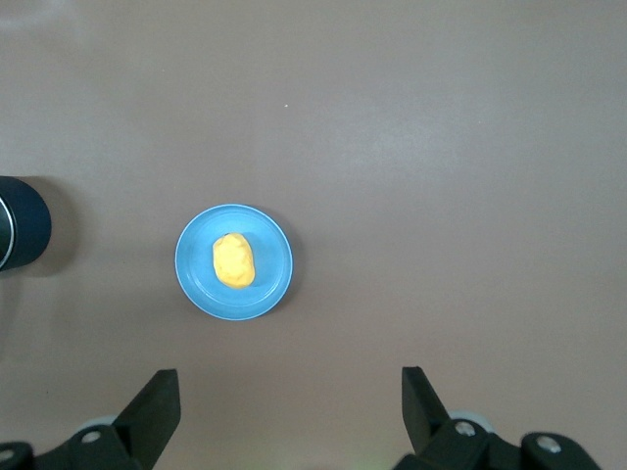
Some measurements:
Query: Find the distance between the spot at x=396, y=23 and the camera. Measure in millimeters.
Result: It's 591 millimeters away.
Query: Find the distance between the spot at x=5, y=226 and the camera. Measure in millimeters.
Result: It's 565 millimeters away.
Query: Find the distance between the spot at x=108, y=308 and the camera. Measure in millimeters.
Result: It's 673 millimeters away.
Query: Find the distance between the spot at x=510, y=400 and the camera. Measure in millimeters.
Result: It's 668 millimeters away.
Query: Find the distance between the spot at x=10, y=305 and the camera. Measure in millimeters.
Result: It's 679 millimeters away.
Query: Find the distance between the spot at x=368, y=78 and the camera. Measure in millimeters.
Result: It's 604 millimeters away.
